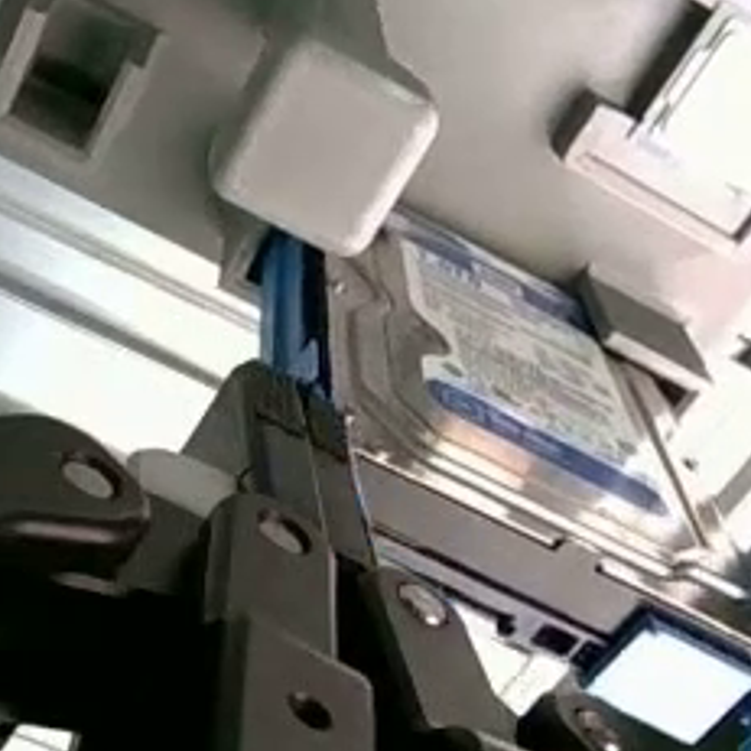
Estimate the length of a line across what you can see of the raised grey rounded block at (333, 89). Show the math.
Real span ≈ 3.0 cm
Edges: (259, 57), (435, 133)
Apparent span = sqrt((435 - 259)^2 + (133 - 57)^2) = 192 px
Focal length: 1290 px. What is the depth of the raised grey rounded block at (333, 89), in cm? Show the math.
Distance = focal length * real span / apparent span = 1290 * 3.0 / 192 = 20.2 cm
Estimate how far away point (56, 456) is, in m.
0.116
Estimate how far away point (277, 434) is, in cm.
15.5
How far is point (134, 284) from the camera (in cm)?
37.3
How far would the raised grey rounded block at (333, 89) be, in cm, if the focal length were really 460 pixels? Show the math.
Distance = focal length * real span / apparent span = 460 * 3.0 / 192 = 7.2 cm
